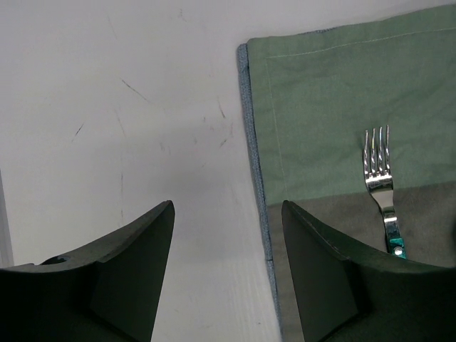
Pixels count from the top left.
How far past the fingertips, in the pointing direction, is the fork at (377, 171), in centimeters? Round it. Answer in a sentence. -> In the pointing direction, the distance still to close between the jaws and the fork at (377, 171) is 8 cm.
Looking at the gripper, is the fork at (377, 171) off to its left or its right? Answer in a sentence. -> The side of the gripper that the fork at (377, 171) is on is the right.
